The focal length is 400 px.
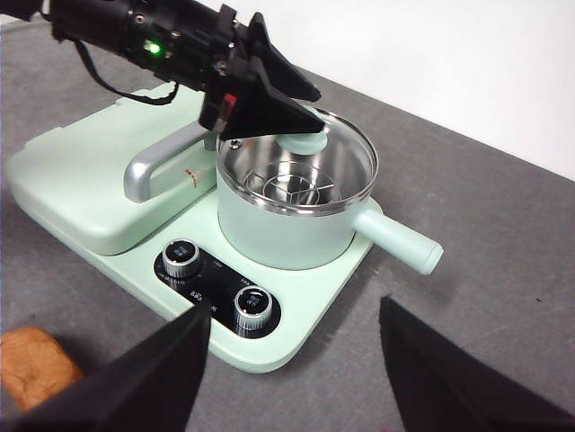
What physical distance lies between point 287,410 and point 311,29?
2.197ft

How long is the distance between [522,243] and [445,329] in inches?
7.81

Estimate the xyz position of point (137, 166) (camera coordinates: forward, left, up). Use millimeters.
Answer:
(380, 147, 46)

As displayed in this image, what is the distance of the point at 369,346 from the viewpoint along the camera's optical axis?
1.371 ft

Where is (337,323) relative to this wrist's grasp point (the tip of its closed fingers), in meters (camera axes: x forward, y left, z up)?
(0.308, -0.044, -0.086)

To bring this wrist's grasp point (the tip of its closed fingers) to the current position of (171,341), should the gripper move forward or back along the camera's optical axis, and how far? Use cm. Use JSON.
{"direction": "back", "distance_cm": 3.0}

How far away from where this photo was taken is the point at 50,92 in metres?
0.654

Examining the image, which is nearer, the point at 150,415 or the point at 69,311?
the point at 150,415

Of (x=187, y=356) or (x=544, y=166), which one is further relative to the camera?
(x=544, y=166)

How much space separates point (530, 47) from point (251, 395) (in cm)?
61.5

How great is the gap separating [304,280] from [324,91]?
476 millimetres

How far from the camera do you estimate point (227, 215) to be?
1.291 feet

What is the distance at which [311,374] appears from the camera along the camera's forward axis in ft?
1.278

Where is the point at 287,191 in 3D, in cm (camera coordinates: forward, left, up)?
(44.8, 0.8, 2.6)

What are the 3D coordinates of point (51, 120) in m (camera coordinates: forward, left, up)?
(0.605, 0.361, 0.141)

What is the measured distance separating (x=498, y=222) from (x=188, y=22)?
48.1cm

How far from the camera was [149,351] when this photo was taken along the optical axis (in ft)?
0.292

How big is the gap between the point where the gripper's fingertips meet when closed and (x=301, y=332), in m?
0.247

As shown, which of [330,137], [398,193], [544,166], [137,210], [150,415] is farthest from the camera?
[544,166]

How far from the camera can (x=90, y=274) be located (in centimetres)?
43.5

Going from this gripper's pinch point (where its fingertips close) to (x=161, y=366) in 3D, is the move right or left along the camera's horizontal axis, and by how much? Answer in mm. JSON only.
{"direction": "left", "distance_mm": 29}

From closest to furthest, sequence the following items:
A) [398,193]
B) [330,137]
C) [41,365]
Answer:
[41,365] → [330,137] → [398,193]

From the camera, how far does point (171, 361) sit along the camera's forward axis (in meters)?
0.090

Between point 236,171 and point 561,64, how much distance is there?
516mm

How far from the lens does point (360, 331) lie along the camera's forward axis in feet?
1.405

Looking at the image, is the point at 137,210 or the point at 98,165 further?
the point at 98,165

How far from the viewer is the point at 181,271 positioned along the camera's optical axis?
0.372 metres
